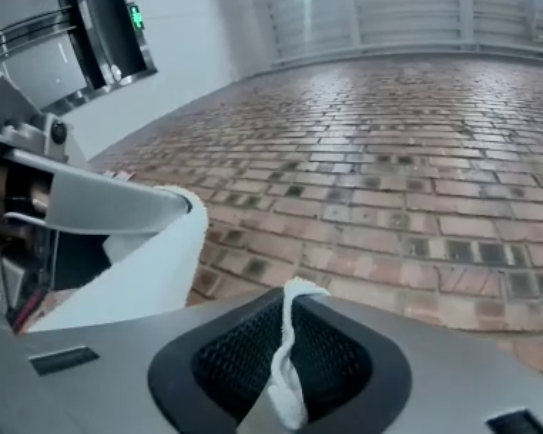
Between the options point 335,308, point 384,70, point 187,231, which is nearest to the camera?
point 335,308

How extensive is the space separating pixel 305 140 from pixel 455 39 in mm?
3957

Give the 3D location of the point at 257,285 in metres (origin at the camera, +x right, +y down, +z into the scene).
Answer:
(-0.027, 0.125, 0.395)

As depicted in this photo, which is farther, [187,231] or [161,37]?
[161,37]

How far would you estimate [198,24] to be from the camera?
238.7 cm

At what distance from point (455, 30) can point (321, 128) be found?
3.868m

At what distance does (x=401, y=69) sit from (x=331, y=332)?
2.234 metres

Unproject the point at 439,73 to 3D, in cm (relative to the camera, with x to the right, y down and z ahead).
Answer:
(130.1, -107.2, 113.1)

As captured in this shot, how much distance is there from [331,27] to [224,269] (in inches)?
167.11

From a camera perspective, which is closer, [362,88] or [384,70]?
[362,88]

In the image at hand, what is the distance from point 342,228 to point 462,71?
1883mm

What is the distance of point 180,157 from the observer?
3.276 ft

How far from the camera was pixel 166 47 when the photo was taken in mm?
2150

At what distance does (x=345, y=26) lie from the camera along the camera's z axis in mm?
2637

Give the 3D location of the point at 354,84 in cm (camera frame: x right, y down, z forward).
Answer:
(59.0, -94.1, 128.2)

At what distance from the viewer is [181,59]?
7.839ft

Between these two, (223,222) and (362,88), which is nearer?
(223,222)

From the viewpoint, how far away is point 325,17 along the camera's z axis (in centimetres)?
267.1

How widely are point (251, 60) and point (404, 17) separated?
2.884m

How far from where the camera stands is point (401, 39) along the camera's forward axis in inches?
95.73

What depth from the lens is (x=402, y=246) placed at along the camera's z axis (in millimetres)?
356

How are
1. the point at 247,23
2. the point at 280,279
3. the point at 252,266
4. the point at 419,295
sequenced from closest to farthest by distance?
the point at 419,295, the point at 280,279, the point at 252,266, the point at 247,23

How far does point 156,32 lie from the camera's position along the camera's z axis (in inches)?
77.11
